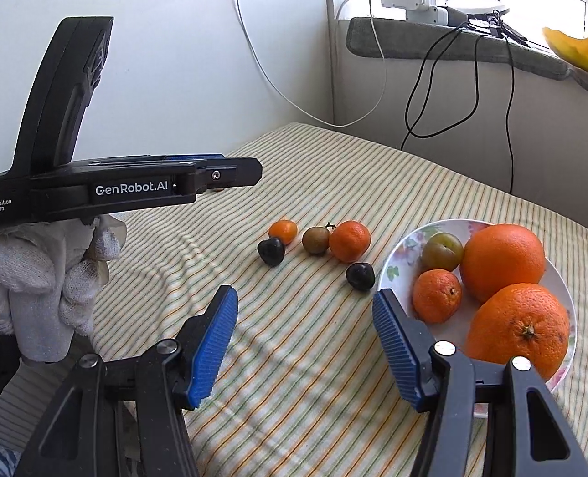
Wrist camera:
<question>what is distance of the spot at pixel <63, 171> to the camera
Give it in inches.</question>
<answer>Approximately 3.4 inches.</answer>
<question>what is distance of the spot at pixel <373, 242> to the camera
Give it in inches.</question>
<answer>Approximately 10.4 inches.</answer>
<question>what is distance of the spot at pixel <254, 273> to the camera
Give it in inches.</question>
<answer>Approximately 9.9 inches.</answer>
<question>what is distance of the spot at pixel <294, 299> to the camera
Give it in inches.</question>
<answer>Approximately 8.9 inches.</answer>
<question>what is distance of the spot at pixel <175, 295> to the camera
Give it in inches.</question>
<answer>Approximately 9.3 inches.</answer>
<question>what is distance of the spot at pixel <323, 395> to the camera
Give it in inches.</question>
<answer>Approximately 6.5 inches.</answer>
